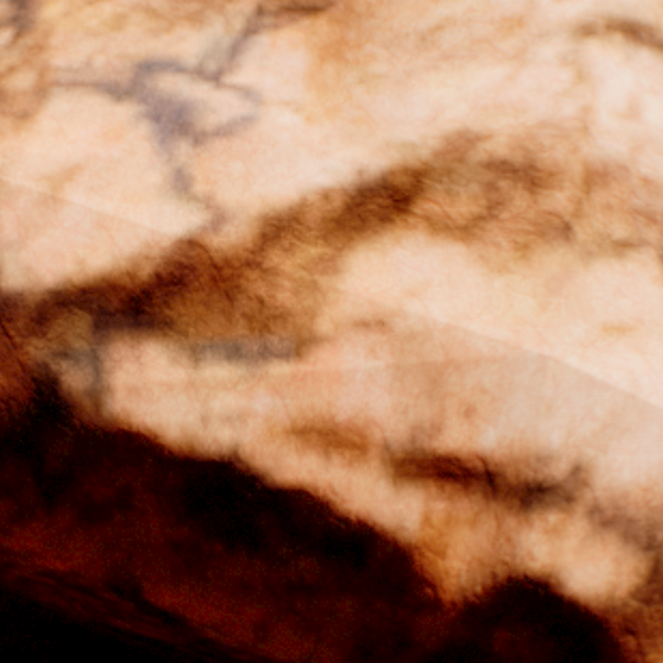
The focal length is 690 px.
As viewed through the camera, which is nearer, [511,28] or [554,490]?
[554,490]

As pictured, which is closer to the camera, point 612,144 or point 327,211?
point 327,211

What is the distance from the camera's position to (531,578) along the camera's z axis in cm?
248

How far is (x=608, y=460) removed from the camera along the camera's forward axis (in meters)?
2.42

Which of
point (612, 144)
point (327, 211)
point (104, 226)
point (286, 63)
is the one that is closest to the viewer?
point (104, 226)

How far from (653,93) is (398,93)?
96cm

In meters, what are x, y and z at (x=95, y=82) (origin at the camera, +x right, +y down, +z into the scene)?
(-0.95, -0.99, 2.66)

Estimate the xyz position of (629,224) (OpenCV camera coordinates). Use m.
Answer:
(1.01, -0.37, 2.64)

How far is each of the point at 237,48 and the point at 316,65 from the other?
13.6 inches

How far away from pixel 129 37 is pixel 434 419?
2018 millimetres

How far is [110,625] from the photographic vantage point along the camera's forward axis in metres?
3.51

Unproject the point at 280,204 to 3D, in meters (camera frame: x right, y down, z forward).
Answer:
(-0.20, -0.44, 2.44)

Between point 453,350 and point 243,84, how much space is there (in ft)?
4.59

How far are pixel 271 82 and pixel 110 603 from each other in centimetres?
238

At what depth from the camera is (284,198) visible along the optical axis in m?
2.47

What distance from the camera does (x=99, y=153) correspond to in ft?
7.98

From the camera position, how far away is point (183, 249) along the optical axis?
229 centimetres

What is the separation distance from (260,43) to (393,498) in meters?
1.97

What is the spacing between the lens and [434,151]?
277cm

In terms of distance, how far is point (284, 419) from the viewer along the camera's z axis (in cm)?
236

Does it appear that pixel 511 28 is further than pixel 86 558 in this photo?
Yes

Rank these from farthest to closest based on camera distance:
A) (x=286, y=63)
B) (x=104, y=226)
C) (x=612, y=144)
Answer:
(x=286, y=63)
(x=612, y=144)
(x=104, y=226)

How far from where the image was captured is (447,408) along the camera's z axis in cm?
234
